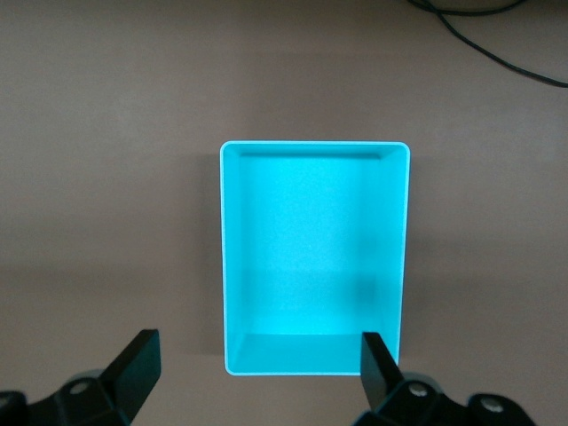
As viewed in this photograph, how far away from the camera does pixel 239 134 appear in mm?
516

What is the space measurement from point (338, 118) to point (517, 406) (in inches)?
18.17

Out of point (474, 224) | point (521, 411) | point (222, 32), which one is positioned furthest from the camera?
point (474, 224)

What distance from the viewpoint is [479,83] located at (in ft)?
1.658

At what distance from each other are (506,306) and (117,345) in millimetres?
637

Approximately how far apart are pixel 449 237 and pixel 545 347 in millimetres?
249

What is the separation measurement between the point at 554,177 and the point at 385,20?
35.1 cm

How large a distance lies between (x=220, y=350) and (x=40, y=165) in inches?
15.91

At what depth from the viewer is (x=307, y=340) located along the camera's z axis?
1.783 ft

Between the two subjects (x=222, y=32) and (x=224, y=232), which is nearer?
(x=224, y=232)

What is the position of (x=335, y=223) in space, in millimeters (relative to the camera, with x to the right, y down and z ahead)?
(76, 14, 535)

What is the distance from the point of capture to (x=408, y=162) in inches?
17.16

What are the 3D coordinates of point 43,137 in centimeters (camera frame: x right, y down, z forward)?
(-36.9, -11.8, 51.7)

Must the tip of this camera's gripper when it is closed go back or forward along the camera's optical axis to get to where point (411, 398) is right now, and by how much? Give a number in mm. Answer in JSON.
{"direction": "back", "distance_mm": 64}

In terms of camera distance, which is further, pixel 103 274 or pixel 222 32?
pixel 103 274

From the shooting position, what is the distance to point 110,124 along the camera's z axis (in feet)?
1.689

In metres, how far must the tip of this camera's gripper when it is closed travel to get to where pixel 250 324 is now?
0.414

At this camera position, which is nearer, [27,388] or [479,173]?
[479,173]

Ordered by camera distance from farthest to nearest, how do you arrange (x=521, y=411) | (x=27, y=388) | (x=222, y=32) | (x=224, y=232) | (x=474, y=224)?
(x=27, y=388) → (x=474, y=224) → (x=222, y=32) → (x=224, y=232) → (x=521, y=411)

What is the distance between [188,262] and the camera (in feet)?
1.779

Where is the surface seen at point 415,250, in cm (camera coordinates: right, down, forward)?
(20.3, 5.7, 53.8)

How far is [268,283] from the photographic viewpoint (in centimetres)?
54.8

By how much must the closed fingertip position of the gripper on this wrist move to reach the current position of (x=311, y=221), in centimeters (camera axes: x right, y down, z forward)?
(5.0, -4.9, 37.0)

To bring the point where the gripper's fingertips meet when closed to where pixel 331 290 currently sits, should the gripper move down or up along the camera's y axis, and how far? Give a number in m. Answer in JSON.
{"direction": "down", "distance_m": 0.062}

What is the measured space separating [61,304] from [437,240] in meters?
0.612

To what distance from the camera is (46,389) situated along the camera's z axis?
572 mm

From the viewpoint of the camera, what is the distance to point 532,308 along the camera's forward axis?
1.801ft
